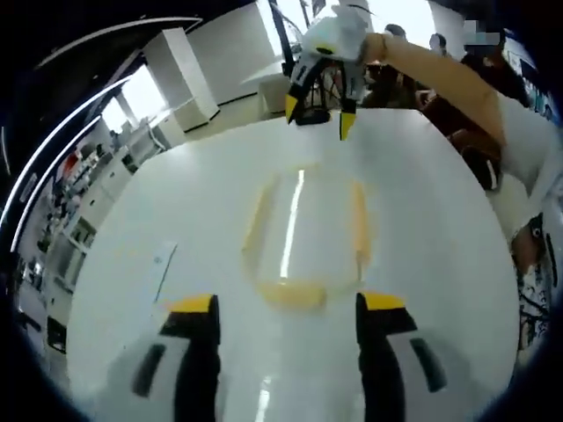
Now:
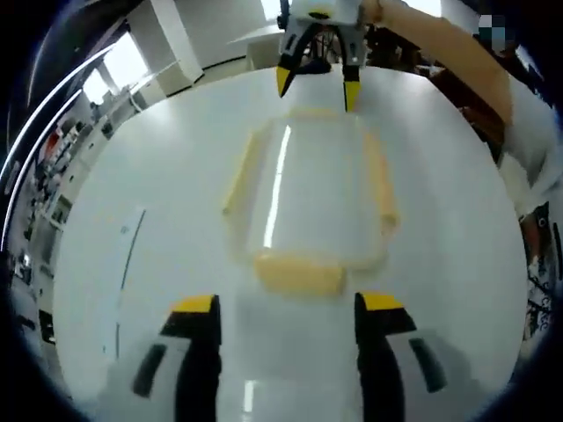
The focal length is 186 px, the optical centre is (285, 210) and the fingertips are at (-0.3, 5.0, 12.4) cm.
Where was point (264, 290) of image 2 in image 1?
[272, 310]
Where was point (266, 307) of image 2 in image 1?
[274, 323]
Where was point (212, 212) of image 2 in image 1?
[232, 250]
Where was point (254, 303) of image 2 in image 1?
[266, 321]
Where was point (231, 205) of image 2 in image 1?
[248, 245]
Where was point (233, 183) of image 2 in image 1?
[249, 229]
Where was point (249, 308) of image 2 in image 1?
[261, 324]
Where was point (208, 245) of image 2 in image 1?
[230, 276]
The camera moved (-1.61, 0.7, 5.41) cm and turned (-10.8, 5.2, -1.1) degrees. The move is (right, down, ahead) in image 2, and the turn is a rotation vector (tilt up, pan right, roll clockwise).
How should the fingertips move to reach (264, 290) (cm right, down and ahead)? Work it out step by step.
Match in image 1: (272, 310)
Lens distortion: too large to triangulate
Depth ≈ 13.9 cm
Right of the camera ≈ -1.7 cm
Down from the camera ≈ 6.4 cm
Offset = (right, down, depth) - fingertips = (-1.7, 6.4, 13.9) - (-0.3, 5.0, 12.4) = (-1.4, 1.4, 1.5) cm
Between the fingers? maybe
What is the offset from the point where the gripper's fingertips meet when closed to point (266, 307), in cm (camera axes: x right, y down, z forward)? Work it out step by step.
Match in image 1: (274, 323)
Lens distortion: too large to triangulate
Depth ≈ 13.2 cm
Right of the camera ≈ -1.5 cm
Down from the camera ≈ 7.6 cm
Offset = (right, down, depth) - fingertips = (-1.5, 7.6, 13.2) - (-0.3, 5.0, 12.4) = (-1.2, 2.6, 0.8) cm
Between the fingers? no
